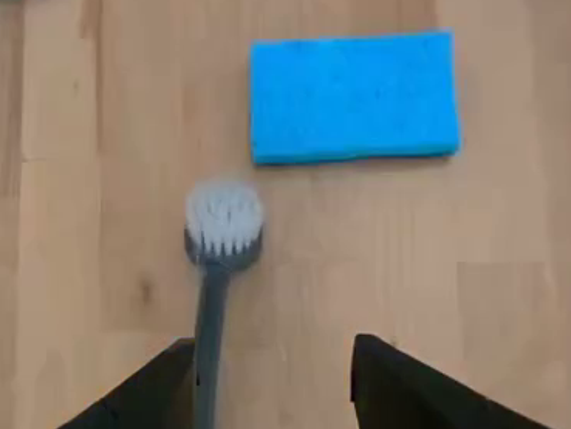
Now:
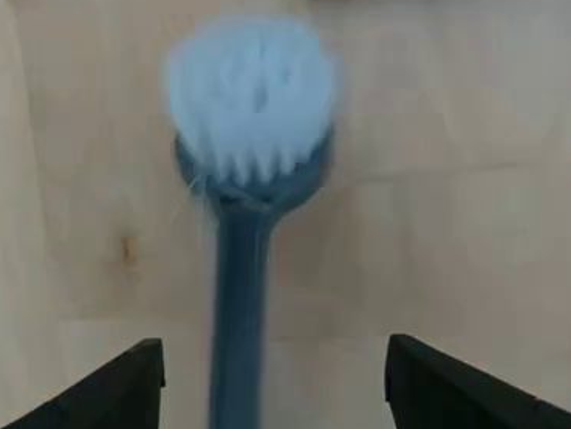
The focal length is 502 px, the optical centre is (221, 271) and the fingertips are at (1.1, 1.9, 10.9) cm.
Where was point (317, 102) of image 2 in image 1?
[255, 221]
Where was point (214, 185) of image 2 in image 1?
[204, 255]
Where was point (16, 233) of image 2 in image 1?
[81, 279]
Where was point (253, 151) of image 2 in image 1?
[223, 240]
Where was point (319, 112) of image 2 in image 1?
[255, 225]
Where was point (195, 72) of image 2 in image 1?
[200, 202]
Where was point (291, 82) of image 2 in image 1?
[243, 211]
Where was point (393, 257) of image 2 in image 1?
[293, 305]
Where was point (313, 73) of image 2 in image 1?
[253, 207]
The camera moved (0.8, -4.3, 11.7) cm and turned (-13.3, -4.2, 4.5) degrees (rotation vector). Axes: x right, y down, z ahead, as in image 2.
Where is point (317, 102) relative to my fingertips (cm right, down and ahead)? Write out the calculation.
Same point in image 1: (255, 221)
Lens distortion: small
With the camera's turn undone = (255, 221) rotated by (13.3, 4.2, -4.5) degrees = (286, 93)
Shift in x = 286 − 317 = -31 px
Pixels from centre = 286 − 221 = 65 px
Depth = (focal length × move right − pixels from centre × move ahead) ÷ shift = (502 × 0.8 − 65 × 11.7) ÷ (-31) = (401.6 − 760.5) ÷ (-31) = -358.9 ÷ (-31) = 11.6 cm
Right of the camera = (x − centre x) × depth ÷ focal length = (317 − 221) × 11.6 ÷ 502 = 2.2 cm
Down from the camera = (y − centre y) × depth ÷ focal length = (102 − 271) × 11.6 ÷ 502 = -3.9 cm
Offset = (right, down, depth) − fingertips = (2.2, -3.9, 11.6) − (1.1, 1.9, 10.9) = (1.1, -5.8, 0.7) cm
Between the fingers? no
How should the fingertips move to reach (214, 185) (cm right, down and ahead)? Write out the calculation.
Same point in image 1: (204, 255)
Lens distortion: small
With the camera's turn undone = (204, 255) rotated by (13.3, 4.2, -4.5) degrees = (235, 135)
Shift in y = 135 − 185 = -50 px
Pixels from centre = 135 − 271 = -136 px
Depth = (focal length × move down − pixels from centre × move ahead) ÷ shift = (502 × (-4.3) − (-136) × 11.7) ÷ (-50) = (-2158.6 − (-1591.2)) ÷ (-50) = -567.4 ÷ (-50) = 11.3 cm
Right of the camera = (x − centre x) × depth ÷ focal length = (214 − 221) × 11.3 ÷ 502 = -0.2 cm
Down from the camera = (y − centre y) × depth ÷ focal length = (185 − 271) × 11.3 ÷ 502 = -1.9 cm
Offset = (right, down, depth) − fingertips = (-0.2, -1.9, 11.3) − (1.1, 1.9, 10.9) = (-1.3, -3.8, 0.4) cm
Between the fingers? no
